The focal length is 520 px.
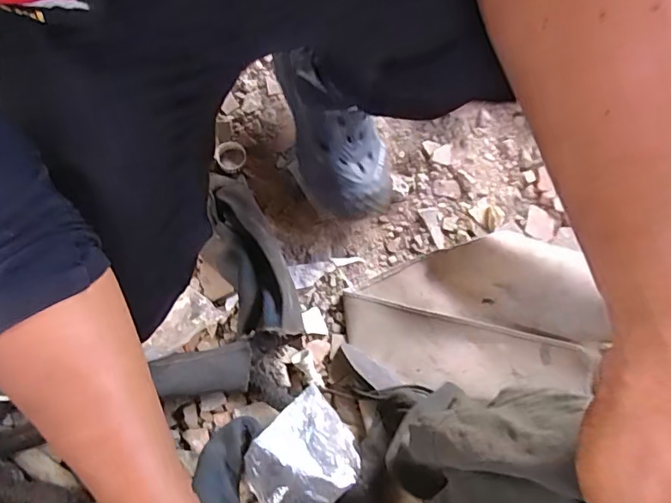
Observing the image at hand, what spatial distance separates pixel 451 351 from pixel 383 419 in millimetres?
128

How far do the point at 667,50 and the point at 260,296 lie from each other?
19.05 inches

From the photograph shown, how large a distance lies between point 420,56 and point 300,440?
38.5 centimetres

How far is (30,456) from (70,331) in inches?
16.42

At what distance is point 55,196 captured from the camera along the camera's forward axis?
28.7 centimetres

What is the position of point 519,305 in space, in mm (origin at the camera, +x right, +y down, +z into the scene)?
(225, 70, 699)

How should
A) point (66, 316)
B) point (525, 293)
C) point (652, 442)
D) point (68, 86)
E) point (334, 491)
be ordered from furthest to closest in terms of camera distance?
point (525, 293), point (334, 491), point (68, 86), point (66, 316), point (652, 442)

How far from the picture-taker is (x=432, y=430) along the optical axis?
365 mm

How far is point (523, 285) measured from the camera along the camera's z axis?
0.689 metres

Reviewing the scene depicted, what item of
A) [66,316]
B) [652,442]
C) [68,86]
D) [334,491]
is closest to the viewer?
[652,442]

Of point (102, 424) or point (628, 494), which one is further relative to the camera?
point (102, 424)

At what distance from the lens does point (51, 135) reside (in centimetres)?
32.9

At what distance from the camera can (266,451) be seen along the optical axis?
1.680 feet

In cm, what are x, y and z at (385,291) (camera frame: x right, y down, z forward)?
(6.0, 5.3, 68.8)

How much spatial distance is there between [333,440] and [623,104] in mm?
451

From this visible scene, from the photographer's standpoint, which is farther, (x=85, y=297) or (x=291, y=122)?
(x=291, y=122)

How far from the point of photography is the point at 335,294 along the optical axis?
688 millimetres

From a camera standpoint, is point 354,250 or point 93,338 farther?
point 354,250

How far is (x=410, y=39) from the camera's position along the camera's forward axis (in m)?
0.337

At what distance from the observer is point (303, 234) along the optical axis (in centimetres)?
70.2

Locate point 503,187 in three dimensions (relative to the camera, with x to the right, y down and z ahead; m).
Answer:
(0.227, -0.089, 0.776)

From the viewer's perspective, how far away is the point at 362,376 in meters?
0.634

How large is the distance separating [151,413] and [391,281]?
44.2cm
